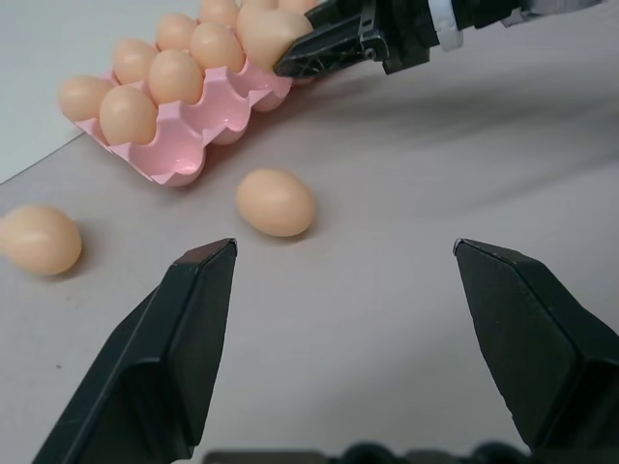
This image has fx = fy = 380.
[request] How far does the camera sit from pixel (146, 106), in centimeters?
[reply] 26.3 cm
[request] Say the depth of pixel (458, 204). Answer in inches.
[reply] 9.5 in
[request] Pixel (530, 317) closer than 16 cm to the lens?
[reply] yes
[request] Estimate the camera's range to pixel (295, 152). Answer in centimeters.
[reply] 27.9 cm
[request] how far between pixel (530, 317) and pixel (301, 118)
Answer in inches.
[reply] 10.2 in
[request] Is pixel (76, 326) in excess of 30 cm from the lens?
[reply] no
